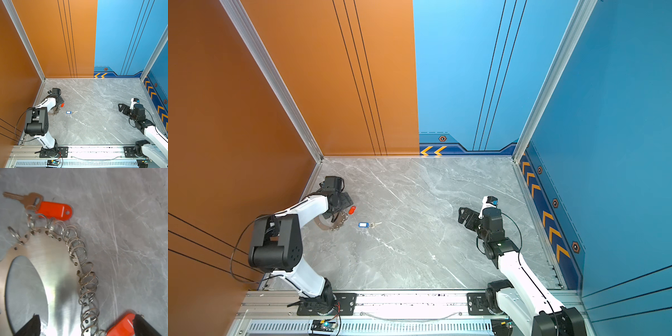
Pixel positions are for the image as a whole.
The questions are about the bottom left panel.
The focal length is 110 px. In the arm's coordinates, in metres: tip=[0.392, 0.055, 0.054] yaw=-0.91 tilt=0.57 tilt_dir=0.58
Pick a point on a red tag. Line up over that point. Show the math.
Red tag: pixel (119, 331)
Where the gripper would land: (84, 307)
Gap right in the image ≈ 0.043 m
Gap up in the image ≈ -0.027 m
Image right, in the arm's axes = (cos(yaw), sin(yaw)) = (cos(-0.91), sin(-0.91)) = (0.614, -0.790)
Image up, in the arm's axes = (-sin(yaw), cos(yaw)) = (0.790, 0.614)
Move = gap right × image right + gap up × image up = 0.043 × (0.614, -0.790) + (-0.027) × (0.790, 0.614) = (0.005, -0.051) m
Goal = tip + move = (0.392, 0.055) + (0.005, -0.051) = (0.397, 0.004) m
Distance to move = √(0.005² + (-0.051)²) = 0.051 m
Already lined up (within 0.02 m)? 0.051 ≥ 0.02, so no
